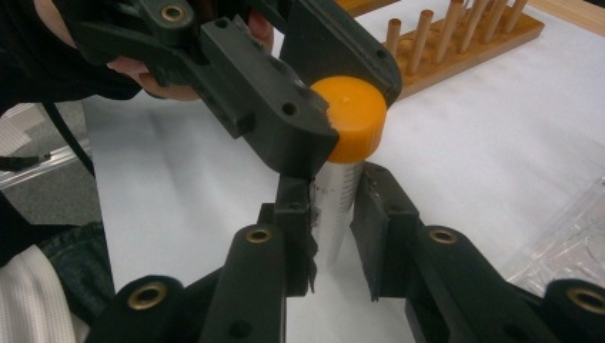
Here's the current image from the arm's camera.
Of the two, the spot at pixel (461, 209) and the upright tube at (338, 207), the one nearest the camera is the upright tube at (338, 207).
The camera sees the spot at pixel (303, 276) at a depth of 7.8 cm.
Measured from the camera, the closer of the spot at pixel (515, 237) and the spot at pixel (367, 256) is the spot at pixel (367, 256).
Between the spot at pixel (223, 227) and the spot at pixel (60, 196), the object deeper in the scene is the spot at pixel (60, 196).
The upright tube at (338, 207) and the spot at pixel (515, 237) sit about 17.0 cm from each other.
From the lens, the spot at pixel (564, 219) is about 20.8 cm away.
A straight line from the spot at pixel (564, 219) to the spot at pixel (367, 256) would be 19.9 cm long.
